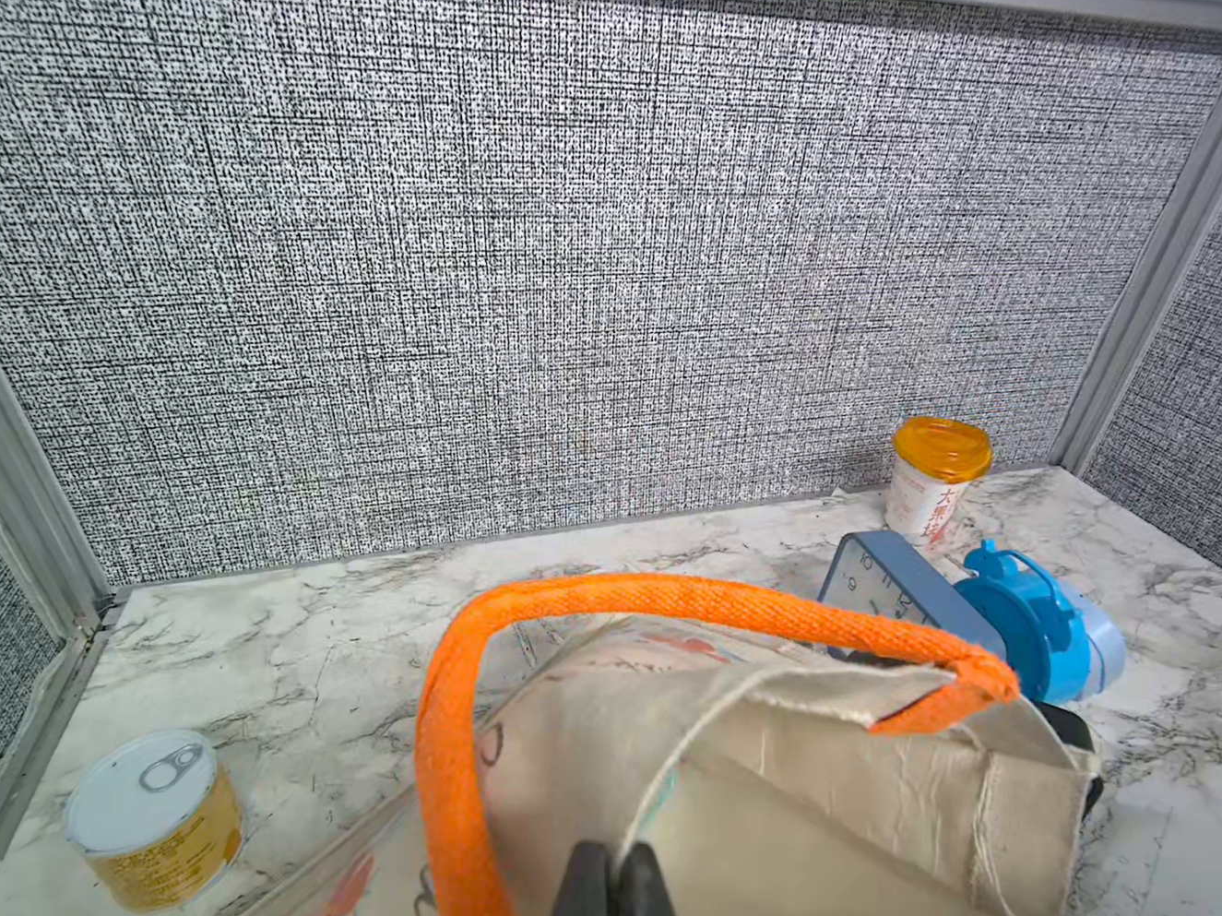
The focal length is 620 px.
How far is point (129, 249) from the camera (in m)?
0.465
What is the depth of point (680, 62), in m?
0.507
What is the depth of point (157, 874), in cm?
34.2
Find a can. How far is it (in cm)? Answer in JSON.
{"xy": [153, 816], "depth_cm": 33.9}
